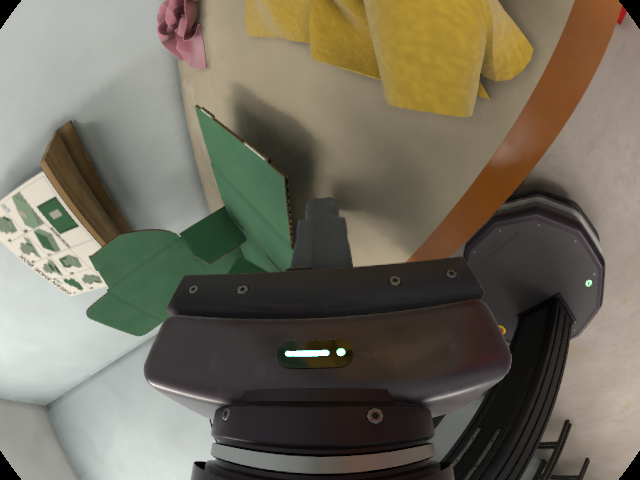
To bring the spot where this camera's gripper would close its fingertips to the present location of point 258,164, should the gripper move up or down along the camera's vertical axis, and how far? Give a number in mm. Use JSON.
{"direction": "up", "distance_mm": 32}

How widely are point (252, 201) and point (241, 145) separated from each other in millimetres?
68

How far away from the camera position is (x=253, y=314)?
0.213 feet

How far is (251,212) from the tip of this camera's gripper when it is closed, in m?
0.108

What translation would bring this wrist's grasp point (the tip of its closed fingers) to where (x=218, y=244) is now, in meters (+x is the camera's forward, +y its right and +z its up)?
(0.131, -0.140, -0.027)

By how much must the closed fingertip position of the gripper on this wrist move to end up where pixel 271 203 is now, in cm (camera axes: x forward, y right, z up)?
(1.5, -4.0, 0.8)

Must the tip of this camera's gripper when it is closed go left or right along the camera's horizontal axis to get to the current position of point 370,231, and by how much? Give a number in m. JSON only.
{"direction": "right", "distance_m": 0.033}

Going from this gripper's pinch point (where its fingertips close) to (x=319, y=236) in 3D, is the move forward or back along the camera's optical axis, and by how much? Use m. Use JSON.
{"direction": "back", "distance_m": 0.044}

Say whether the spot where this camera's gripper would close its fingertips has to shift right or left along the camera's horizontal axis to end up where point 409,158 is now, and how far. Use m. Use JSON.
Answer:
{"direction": "right", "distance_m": 0.043}

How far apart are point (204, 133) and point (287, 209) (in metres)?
0.144

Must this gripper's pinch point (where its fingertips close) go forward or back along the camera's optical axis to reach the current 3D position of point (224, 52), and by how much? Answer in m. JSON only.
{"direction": "forward", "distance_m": 0.019}

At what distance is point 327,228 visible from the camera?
122 millimetres

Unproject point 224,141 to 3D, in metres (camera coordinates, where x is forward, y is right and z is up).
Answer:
(0.176, -0.083, 0.085)

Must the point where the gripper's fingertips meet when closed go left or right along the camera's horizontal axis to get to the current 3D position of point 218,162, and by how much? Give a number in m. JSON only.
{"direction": "left", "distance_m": 0.114}

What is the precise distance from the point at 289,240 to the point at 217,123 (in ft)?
0.396

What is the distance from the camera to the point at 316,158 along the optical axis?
0.164 m

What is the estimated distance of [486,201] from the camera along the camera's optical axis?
83 millimetres

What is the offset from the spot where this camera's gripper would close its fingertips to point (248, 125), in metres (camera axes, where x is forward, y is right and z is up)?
(0.059, -0.080, 0.103)

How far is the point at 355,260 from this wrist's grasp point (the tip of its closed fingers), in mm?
55

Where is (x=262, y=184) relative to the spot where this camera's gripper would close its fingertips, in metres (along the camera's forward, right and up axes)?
(0.006, -0.046, 0.021)
